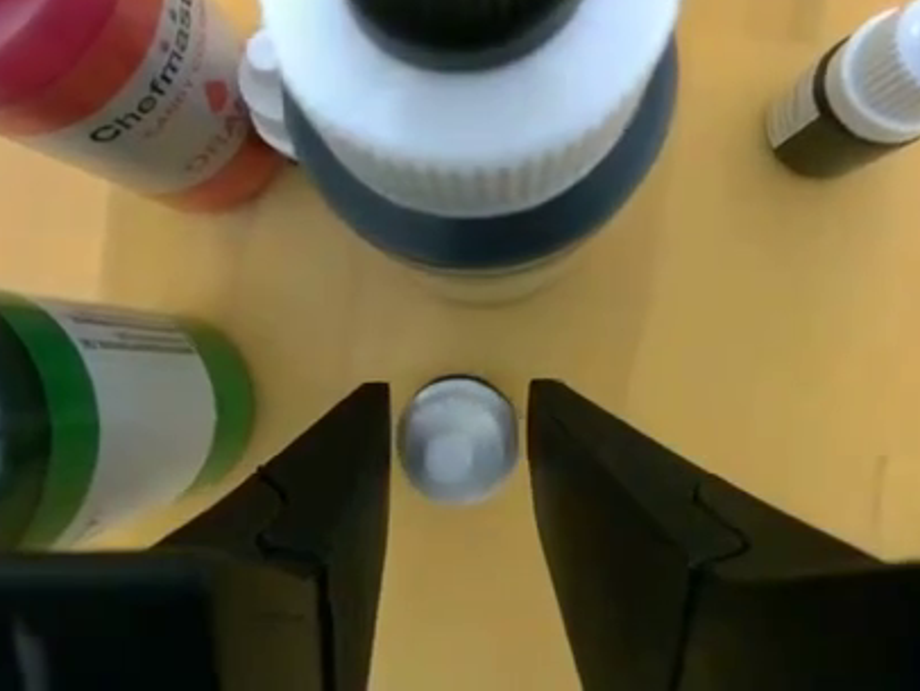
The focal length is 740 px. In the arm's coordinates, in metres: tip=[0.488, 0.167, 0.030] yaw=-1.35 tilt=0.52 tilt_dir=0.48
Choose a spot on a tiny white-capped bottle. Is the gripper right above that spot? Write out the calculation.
Tiny white-capped bottle: at (887, 87)
Spot straight below the gripper: (465, 418)
Error right in the picture: about 0.057 m
Error up in the picture: about 0.043 m
Picture right, in the arm's axes = (cos(yaw), sin(yaw)) = (cos(-1.35), sin(-1.35)) = (0.219, -0.976)
Picture up, in the arm's axes = (-sin(yaw), cos(yaw)) = (0.976, 0.219)
Move = error right * picture right + error up * picture up = 0.057 * (0.219, -0.976) + 0.043 * (0.976, 0.219) = (0.054, -0.046) m
Target = tip + move = (0.488, 0.167) + (0.054, -0.046) = (0.542, 0.121) m
Length of the move = sqrt(0.054^2 + (-0.046)^2) = 0.071 m
Lined up (within 0.02 m)? 0.071 >= 0.02, so no
